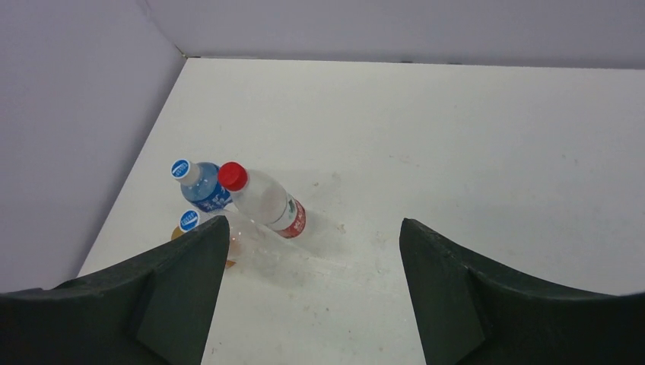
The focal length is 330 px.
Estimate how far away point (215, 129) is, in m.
0.726
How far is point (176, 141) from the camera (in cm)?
74.8
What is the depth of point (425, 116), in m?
0.587
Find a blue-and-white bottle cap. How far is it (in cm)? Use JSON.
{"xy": [191, 216], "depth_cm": 38.8}
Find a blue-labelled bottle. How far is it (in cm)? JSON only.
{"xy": [204, 193], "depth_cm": 45.3}
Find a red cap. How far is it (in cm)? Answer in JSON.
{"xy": [231, 174], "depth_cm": 37.5}
